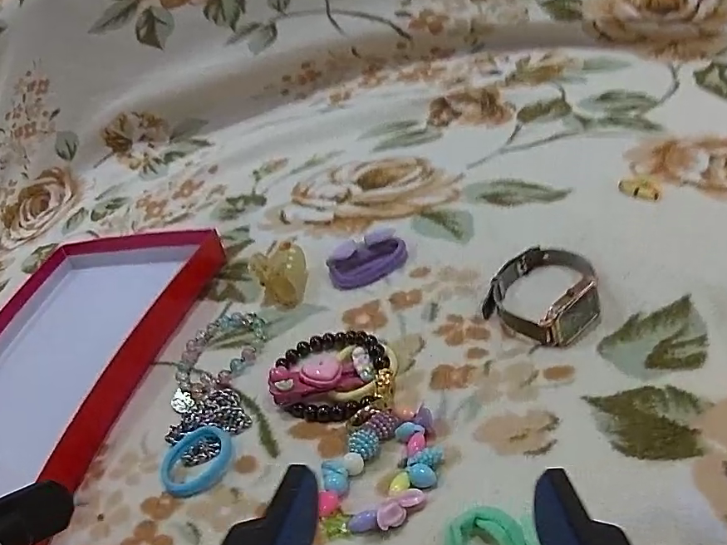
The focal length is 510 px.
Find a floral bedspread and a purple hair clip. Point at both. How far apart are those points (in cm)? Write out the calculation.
Floral bedspread: at (645, 39), depth ~ 46.2 cm
Purple hair clip: at (363, 260), depth ~ 31.7 cm
Offset in the image plane ~ 41.0 cm
Depth offset = 46.2 - 31.7 = 14.5 cm
Total distance = sqrt(offset in the image plane**2 + depth offset**2) = sqrt(41.0**2 + 14.5**2) = 43.5 cm
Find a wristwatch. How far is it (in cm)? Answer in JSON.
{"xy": [576, 309], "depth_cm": 23.9}
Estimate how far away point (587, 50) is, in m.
0.49
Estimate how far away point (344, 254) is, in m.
0.31
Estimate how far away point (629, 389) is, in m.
0.21
